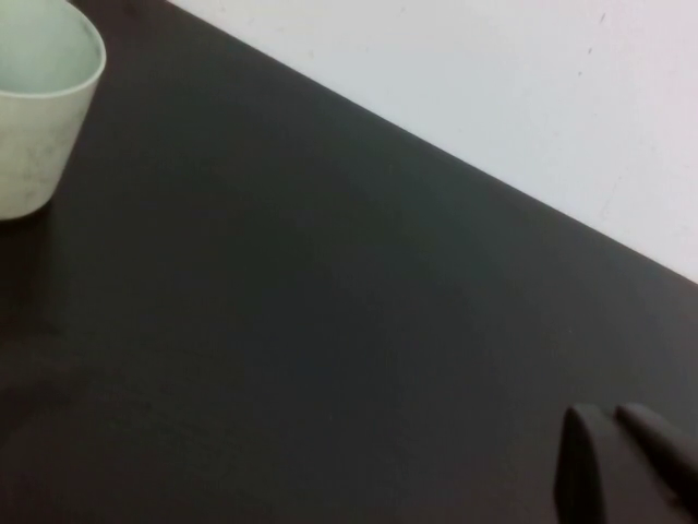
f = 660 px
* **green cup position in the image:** (33,98)
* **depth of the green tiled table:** not in the image
